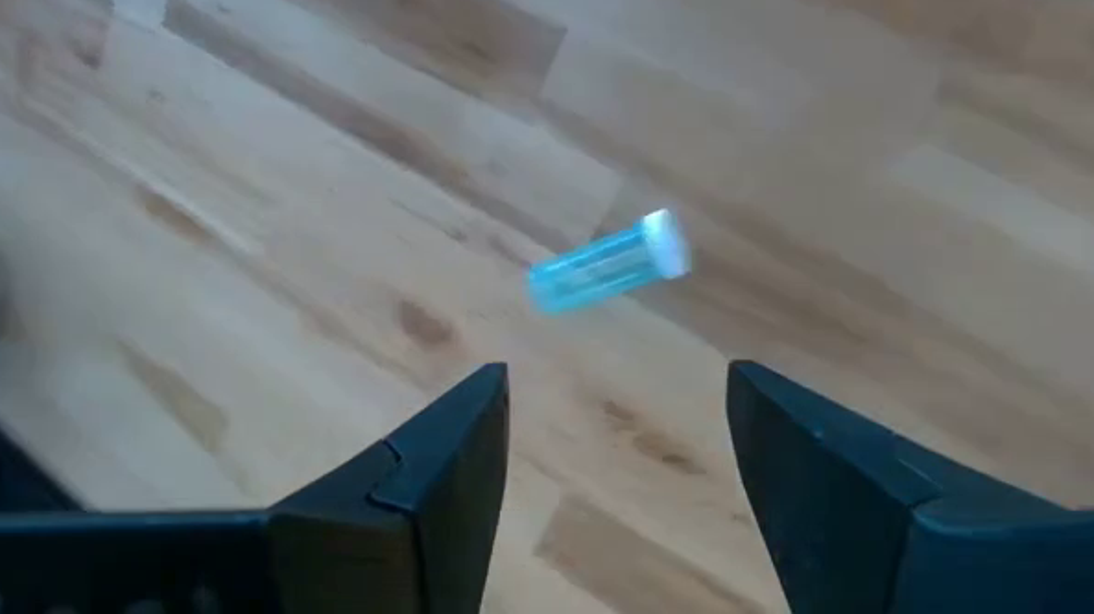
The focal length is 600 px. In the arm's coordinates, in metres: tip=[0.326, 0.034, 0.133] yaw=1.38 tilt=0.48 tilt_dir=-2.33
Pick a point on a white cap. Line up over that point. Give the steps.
White cap: pixel (666, 246)
Spot straight below the gripper: (740, 295)
Gap right in the image ≈ -0.025 m
Gap up in the image ≈ 0.020 m
Image right, in the arm's axes = (cos(yaw), sin(yaw)) = (cos(1.38), sin(1.38)) = (0.190, 0.982)
Image up, in the arm's axes = (-sin(yaw), cos(yaw)) = (-0.982, 0.190)
Move = gap right × image right + gap up × image up = -0.025 × (0.190, 0.982) + 0.020 × (-0.982, 0.190) = (-0.024, -0.021) m
Goal = tip + move = (0.326, 0.034) + (-0.024, -0.021) = (0.302, 0.013) m
Length of the move = √((-0.024)² + (-0.021)²) = 0.032 m
Already lined up (within 0.02 m)? 0.032 ≥ 0.02, so no
